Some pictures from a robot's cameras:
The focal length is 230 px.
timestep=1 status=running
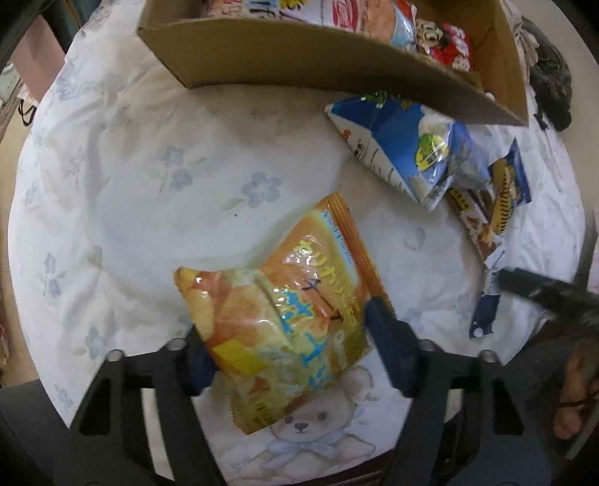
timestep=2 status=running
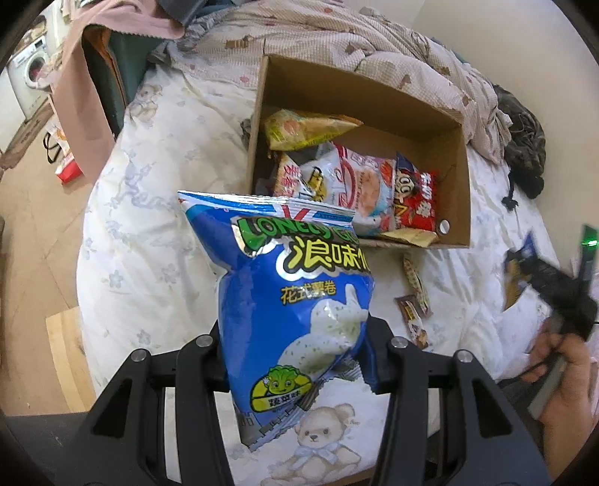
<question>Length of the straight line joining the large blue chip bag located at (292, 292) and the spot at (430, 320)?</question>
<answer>Roughly 11.3 inches</answer>
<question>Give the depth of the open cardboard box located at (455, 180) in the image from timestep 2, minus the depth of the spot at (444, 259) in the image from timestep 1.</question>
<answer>4.7 inches</answer>
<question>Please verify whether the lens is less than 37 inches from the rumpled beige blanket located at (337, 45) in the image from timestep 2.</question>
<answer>Yes</answer>
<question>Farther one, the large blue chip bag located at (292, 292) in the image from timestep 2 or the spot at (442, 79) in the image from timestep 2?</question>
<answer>The spot at (442, 79) in the image from timestep 2</answer>
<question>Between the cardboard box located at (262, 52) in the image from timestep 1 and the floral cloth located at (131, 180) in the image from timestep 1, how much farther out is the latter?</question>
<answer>Roughly 0.8 inches</answer>
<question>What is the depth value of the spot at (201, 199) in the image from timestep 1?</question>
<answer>Roughly 4.7 inches</answer>
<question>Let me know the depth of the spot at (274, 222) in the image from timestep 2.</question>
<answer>Roughly 3.2 inches</answer>
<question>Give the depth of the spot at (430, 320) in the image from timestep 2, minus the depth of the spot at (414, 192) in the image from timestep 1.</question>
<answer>6.8 inches</answer>
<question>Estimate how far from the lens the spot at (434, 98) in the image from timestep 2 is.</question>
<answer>Roughly 14.7 inches</answer>
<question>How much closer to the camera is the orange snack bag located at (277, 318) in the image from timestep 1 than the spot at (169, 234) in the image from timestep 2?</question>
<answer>6.2 inches</answer>
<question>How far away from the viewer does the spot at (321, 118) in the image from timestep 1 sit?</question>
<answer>Roughly 5.6 inches</answer>
